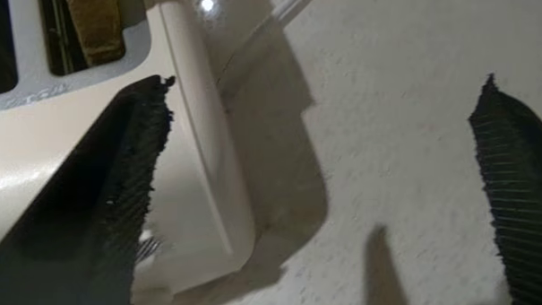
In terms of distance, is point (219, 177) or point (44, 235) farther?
point (219, 177)

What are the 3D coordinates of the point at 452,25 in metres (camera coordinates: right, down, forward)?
(0.133, -0.093, 0.419)

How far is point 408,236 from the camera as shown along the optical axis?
0.360m

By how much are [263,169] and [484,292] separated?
15.3cm

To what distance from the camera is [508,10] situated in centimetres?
42.4

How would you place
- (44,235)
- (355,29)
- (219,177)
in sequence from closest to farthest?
(44,235) < (219,177) < (355,29)

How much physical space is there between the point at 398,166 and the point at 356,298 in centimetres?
8.9

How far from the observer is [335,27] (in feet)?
1.377

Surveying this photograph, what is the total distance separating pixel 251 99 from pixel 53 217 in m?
0.315

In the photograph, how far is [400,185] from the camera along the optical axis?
1.223 feet

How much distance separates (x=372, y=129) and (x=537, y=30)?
0.489 ft

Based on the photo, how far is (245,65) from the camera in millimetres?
408

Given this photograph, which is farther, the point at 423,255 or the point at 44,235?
the point at 423,255

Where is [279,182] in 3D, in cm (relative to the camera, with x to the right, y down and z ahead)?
(0.6, 1.9, 37.5)

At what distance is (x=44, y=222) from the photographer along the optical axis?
8.6 centimetres

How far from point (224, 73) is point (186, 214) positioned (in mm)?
198

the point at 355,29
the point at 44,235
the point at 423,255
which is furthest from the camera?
the point at 355,29

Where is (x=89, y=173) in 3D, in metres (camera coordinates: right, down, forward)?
(-0.030, 0.003, 0.096)

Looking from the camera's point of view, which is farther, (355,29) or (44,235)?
(355,29)

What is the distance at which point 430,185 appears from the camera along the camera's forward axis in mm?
373

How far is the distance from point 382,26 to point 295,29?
0.208ft

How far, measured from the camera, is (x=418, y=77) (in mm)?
403

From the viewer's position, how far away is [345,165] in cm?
37.9
